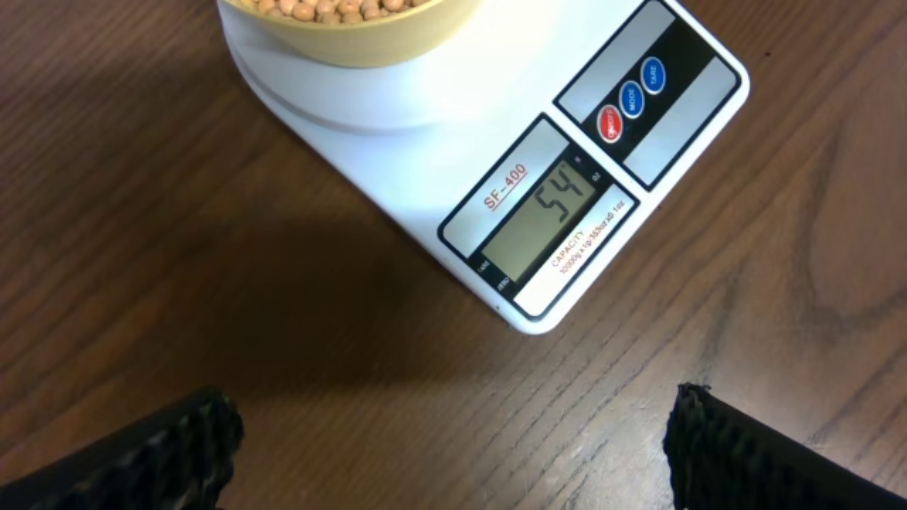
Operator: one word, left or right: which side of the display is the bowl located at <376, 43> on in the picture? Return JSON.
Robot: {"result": "left"}
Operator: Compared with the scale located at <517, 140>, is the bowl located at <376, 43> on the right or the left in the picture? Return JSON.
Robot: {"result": "left"}
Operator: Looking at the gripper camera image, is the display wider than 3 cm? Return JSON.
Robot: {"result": false}
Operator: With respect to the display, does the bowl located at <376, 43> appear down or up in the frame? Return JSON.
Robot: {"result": "up"}
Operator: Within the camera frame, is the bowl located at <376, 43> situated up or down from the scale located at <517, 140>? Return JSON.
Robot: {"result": "up"}
